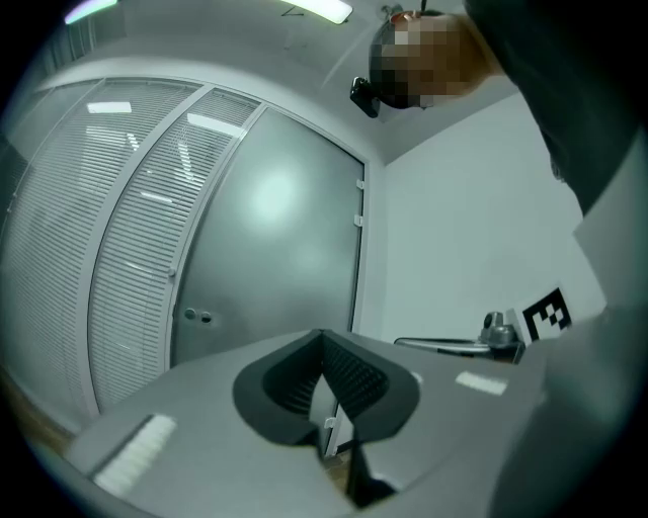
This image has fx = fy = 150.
For the log: distance between point (461, 265) and point (358, 321)? I need it in centimeters. Answer in a sentence.
Answer:
distance from point (461, 265) to point (358, 321) is roughly 61.5cm
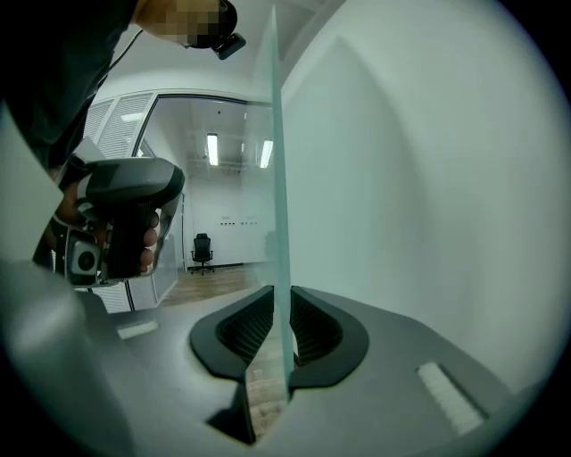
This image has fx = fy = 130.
For the log: distance between point (208, 248) and point (185, 251)? I need it in centimeters. Answer in a sentence.
Answer:
distance from point (208, 248) to point (185, 251) is roughly 65.4cm
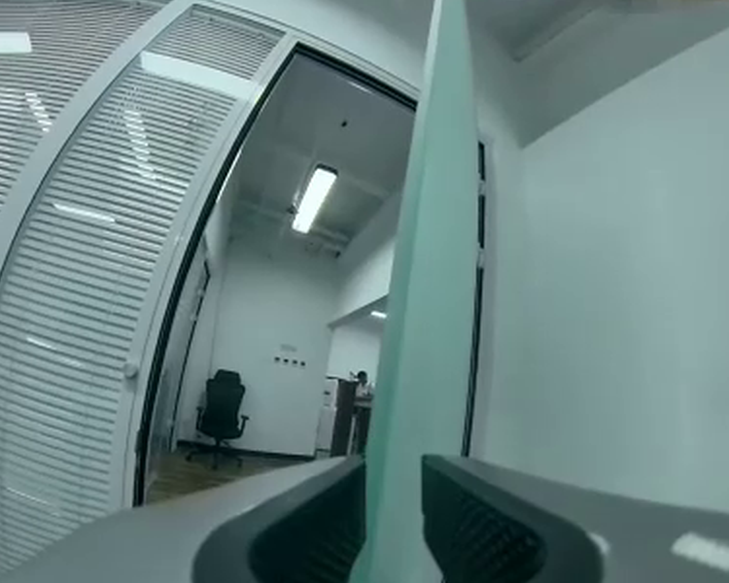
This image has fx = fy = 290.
For the log: distance between point (508, 201) and point (224, 444)? I need it in centimeters. Answer in a sentence.
Answer:
distance from point (508, 201) to point (224, 444) is roughly 358.6cm
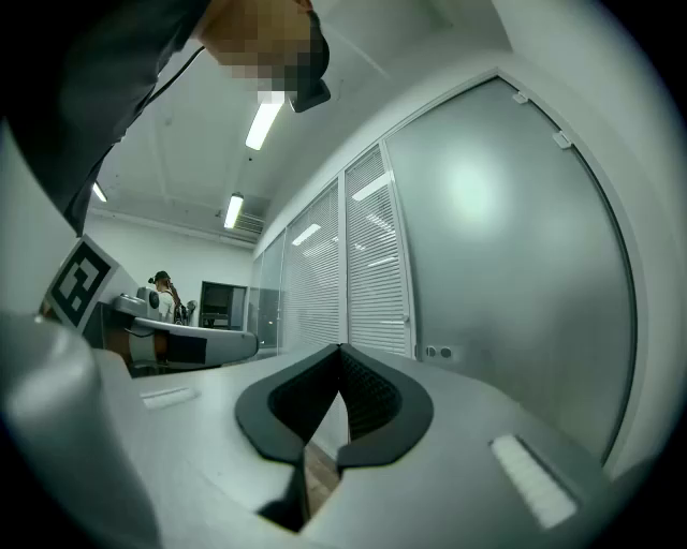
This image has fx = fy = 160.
For the log: distance between point (325, 282) and point (361, 273)? I need it in centimeters. Answer in a sentence.
Answer:
distance from point (325, 282) to point (361, 273) is roughly 34.9cm
